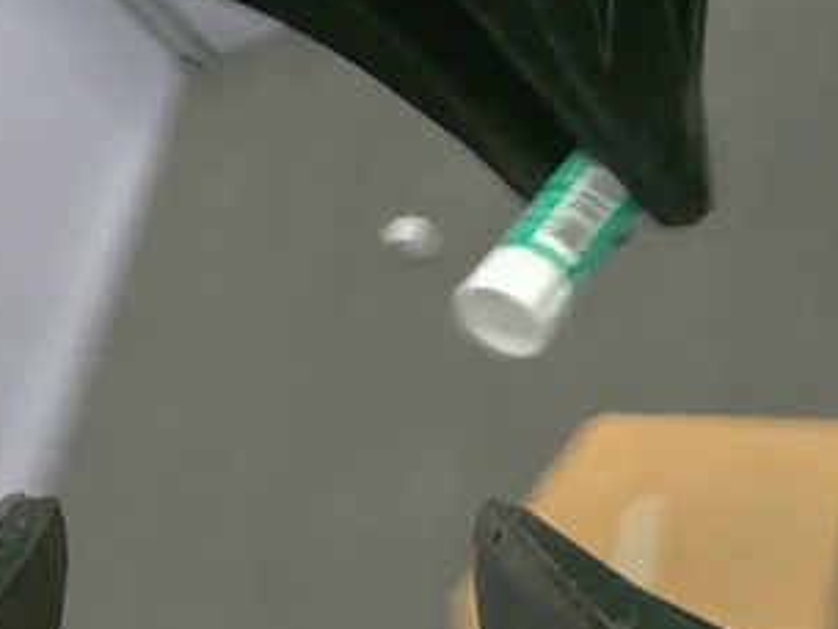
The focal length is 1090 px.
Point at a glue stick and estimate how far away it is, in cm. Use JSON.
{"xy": [514, 299], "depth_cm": 20.2}
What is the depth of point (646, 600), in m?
0.104
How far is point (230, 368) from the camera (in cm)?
76.6
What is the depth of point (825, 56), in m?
0.571
